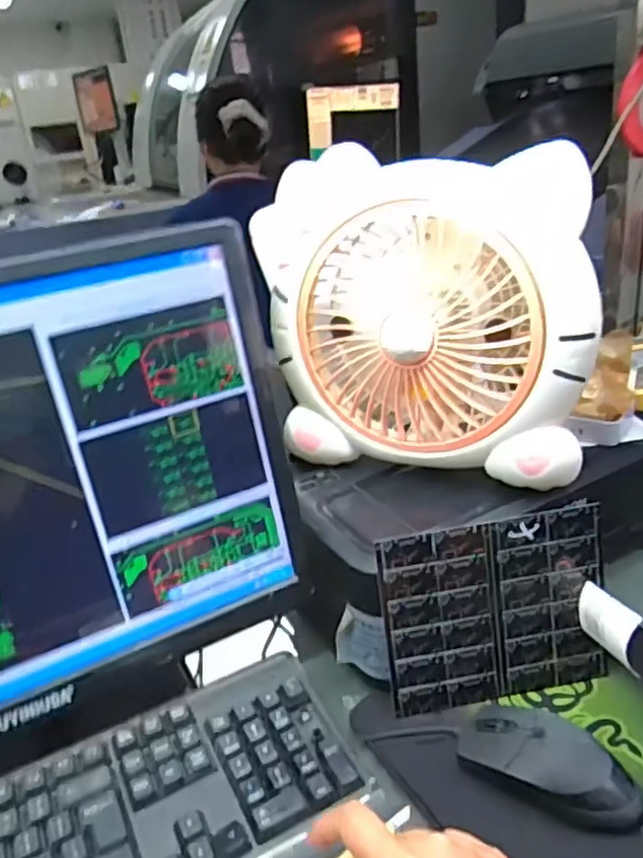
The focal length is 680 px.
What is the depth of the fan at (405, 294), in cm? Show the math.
Edge pixels: (270, 316), (603, 316)
Physical size ≈ 27.0 cm
Apparent size = 603 − 270 = 333 px
Depth = focal length × physical size ÷ apparent size = 680 × 27.0 ÷ 333 = 55.1 cm
